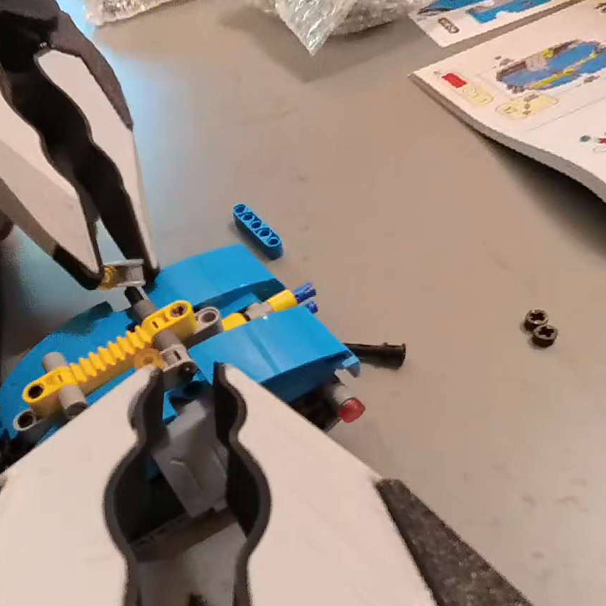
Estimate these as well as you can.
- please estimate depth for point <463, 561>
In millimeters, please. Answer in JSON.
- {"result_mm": 79}
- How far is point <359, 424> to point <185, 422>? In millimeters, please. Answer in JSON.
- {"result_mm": 79}
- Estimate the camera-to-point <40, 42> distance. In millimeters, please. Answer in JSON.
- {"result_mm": 230}
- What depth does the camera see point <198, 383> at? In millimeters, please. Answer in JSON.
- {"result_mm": 161}
